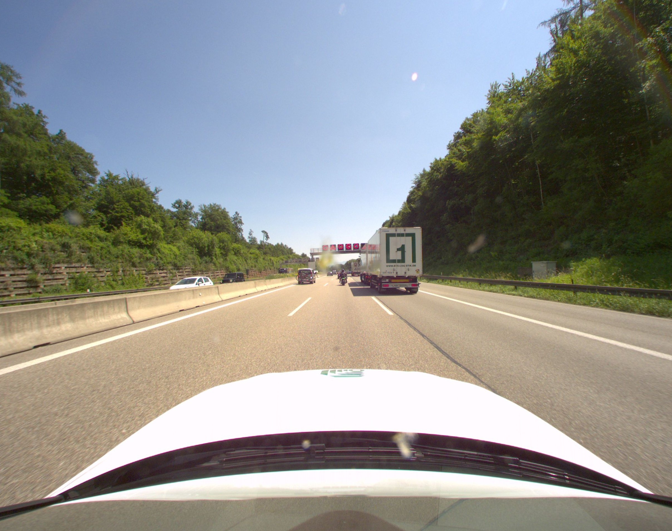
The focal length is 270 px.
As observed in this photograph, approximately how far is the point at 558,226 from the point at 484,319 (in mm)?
22174

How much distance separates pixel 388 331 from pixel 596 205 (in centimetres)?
2337

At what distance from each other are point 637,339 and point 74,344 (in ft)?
38.1

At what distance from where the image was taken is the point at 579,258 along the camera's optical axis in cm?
1573

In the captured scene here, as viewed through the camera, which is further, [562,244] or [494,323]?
[562,244]

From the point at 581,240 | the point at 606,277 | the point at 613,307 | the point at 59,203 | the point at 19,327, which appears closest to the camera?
the point at 19,327

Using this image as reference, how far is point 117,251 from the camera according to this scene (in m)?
36.3

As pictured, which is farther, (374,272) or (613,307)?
(374,272)

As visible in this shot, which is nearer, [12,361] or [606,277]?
[12,361]

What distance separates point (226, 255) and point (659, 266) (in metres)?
75.6

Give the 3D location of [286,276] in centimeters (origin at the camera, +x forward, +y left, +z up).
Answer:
(3275, 607, -139)

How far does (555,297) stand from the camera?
12.0 meters

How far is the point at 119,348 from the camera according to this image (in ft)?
17.8

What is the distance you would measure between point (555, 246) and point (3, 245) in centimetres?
4696

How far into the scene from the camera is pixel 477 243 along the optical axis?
33.1 metres

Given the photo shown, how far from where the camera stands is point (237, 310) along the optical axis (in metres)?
10.4

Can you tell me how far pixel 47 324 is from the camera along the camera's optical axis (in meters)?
6.00

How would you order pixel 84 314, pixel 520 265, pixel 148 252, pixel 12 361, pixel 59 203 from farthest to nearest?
pixel 59 203, pixel 148 252, pixel 520 265, pixel 84 314, pixel 12 361

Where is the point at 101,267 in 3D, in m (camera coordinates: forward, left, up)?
(33.42, 28.84, -0.31)

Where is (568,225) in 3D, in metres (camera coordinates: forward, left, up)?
(22.07, -19.19, 3.28)

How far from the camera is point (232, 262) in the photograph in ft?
242

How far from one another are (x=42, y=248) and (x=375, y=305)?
35.6 metres

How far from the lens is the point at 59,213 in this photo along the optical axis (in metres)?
47.7
